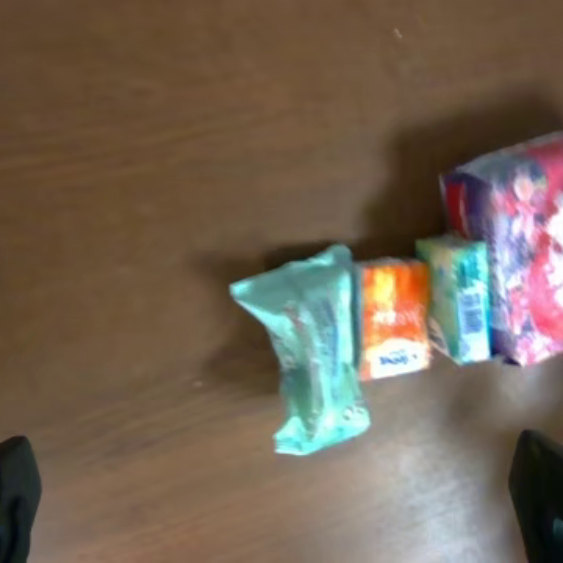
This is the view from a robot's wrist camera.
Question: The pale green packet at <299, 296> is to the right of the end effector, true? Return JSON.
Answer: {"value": true}

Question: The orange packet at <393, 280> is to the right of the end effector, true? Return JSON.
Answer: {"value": true}

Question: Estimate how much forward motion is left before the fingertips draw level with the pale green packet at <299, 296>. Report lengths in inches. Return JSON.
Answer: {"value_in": 7.8}

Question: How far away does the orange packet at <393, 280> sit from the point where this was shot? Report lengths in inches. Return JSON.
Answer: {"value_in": 12.7}

